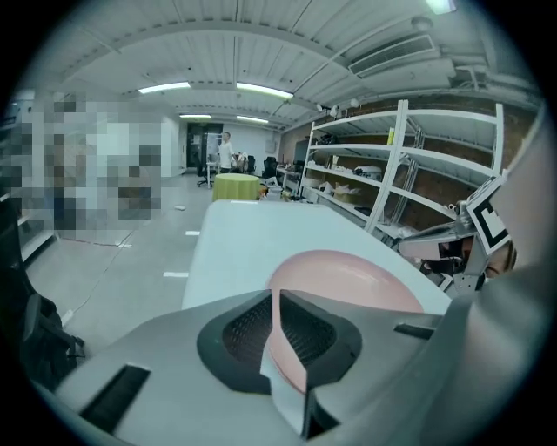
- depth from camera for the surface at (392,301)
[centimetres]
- About 18.7 centimetres.
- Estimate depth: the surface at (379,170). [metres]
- 1.628 metres from the camera.
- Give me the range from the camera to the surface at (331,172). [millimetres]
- 2092 millimetres or so.
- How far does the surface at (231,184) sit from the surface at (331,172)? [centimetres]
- My estimate is 163.9 centimetres.
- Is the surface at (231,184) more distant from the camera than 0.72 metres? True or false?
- True
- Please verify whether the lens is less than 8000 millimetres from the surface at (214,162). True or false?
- True
